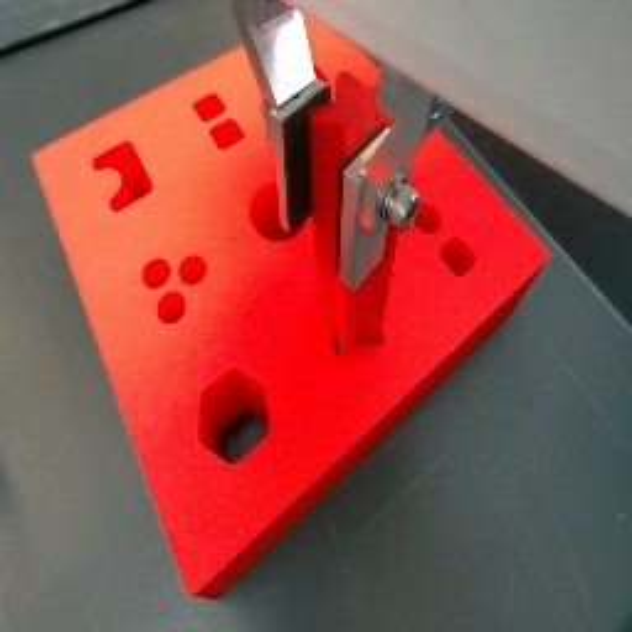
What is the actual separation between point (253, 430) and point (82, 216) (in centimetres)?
13.8

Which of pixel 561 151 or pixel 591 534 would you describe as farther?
pixel 591 534

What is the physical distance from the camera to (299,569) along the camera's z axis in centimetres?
20.0

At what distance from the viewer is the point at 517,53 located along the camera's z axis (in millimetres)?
61

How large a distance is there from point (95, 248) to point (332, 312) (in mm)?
138

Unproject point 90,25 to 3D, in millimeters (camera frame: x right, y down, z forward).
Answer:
(-222, -221, 387)

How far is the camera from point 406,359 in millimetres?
193

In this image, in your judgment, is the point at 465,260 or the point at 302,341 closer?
the point at 302,341

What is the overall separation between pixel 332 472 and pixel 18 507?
174 mm

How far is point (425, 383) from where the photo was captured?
20.4 cm

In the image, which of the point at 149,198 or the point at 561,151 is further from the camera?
the point at 149,198

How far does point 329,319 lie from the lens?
190 millimetres

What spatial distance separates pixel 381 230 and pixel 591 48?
7.9cm

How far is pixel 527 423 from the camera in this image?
0.232 metres

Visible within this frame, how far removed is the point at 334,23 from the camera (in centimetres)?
8.3

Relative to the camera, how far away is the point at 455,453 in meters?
0.224

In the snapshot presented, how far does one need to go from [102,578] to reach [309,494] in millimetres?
115

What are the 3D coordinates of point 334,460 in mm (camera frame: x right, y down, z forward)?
(12, 49, 174)

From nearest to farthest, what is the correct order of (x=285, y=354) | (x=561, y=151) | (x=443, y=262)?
(x=561, y=151) < (x=285, y=354) < (x=443, y=262)

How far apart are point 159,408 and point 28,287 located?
0.158m

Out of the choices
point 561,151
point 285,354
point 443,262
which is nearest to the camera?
point 561,151

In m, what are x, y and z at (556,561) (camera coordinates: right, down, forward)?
(0.132, 0.098, 0.203)

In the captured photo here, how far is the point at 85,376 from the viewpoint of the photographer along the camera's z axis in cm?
24.0
